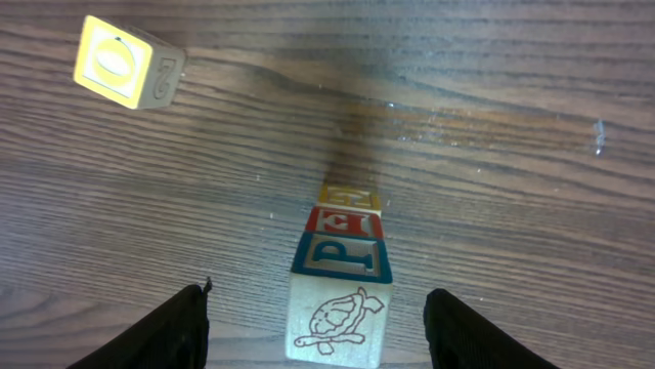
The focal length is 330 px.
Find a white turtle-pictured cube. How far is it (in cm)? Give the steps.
Pixel: (341, 327)
Edge pixels: (290, 294), (388, 305)
Span in pixels = √((388 − 290)² + (305 − 294)²) = 99 px
Physical span ≈ 2.8 cm
Distance from the camera = focal length × physical span / span in pixels = 330 × 2.8 / 99 = 9.3 cm
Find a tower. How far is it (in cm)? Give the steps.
Pixel: (341, 277)
Edge pixels: (290, 270), (391, 282)
Span in pixels = √((391 − 290)² + (282 − 270)²) = 102 px
Physical span ≈ 2.8 cm
Distance from the camera = focal length × physical span / span in pixels = 330 × 2.8 / 102 = 9.1 cm
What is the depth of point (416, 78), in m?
0.161
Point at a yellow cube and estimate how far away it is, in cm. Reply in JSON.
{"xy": [349, 193], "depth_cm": 17.1}
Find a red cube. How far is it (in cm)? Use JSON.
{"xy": [346, 221], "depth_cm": 13.3}
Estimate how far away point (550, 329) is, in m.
0.192
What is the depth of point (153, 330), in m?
0.066
